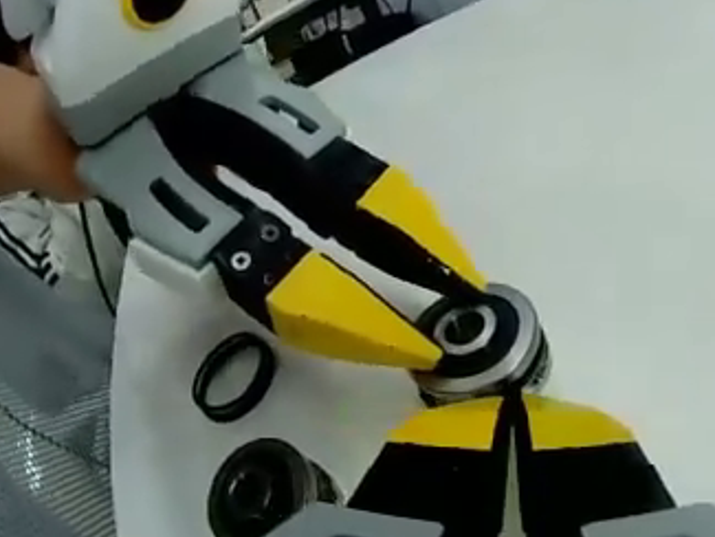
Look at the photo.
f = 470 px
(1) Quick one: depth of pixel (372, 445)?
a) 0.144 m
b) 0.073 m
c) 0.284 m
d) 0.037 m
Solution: a
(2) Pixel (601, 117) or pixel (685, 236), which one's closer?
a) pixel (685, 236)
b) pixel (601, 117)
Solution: a
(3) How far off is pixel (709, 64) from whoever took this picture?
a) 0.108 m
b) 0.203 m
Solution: b
